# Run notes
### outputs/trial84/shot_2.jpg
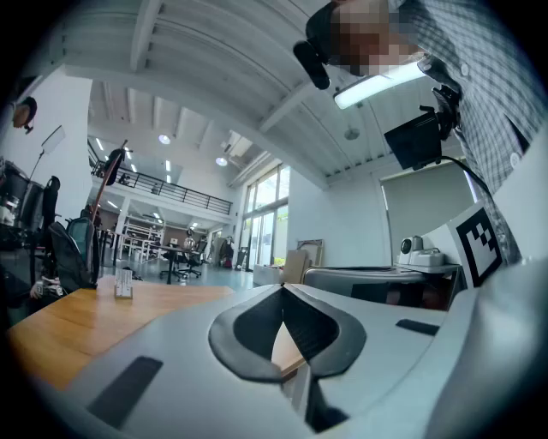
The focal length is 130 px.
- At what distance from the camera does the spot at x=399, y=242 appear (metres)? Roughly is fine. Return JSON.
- {"answer_m": 1.8}
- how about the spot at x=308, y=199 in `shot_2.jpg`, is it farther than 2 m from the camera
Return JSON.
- {"answer": true}
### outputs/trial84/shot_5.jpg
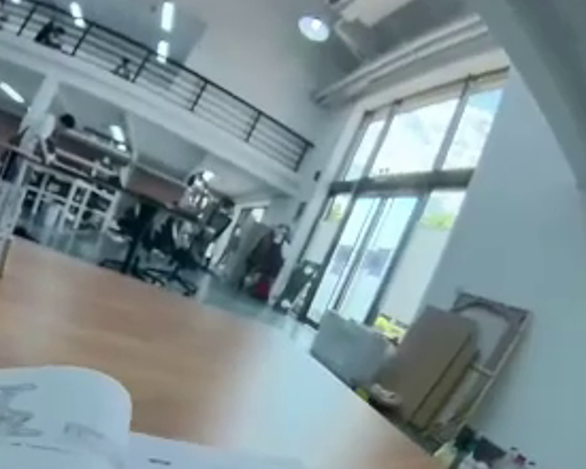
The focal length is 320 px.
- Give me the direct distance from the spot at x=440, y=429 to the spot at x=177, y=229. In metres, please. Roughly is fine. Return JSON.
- {"answer_m": 2.8}
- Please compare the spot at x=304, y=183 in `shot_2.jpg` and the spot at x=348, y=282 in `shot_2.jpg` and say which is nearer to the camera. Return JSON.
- {"answer": "spot at x=348, y=282 in `shot_2.jpg`"}
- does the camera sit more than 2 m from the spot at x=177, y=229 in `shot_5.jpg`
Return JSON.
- {"answer": true}
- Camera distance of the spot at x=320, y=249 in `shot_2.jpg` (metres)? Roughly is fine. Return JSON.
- {"answer_m": 2.6}
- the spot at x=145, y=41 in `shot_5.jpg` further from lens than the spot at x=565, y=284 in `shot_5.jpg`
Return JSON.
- {"answer": true}
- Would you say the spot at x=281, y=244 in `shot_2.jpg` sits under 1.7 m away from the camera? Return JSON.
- {"answer": false}
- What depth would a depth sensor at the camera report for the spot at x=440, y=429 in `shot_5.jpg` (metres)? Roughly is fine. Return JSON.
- {"answer_m": 2.0}
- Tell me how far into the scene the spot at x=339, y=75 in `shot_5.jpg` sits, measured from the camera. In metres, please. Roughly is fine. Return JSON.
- {"answer_m": 6.2}
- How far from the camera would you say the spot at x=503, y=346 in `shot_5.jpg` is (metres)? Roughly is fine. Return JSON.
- {"answer_m": 2.1}
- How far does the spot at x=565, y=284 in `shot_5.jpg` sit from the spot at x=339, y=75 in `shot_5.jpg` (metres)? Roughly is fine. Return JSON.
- {"answer_m": 5.6}
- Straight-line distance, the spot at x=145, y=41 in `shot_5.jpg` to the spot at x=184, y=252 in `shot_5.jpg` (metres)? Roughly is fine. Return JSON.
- {"answer_m": 4.3}
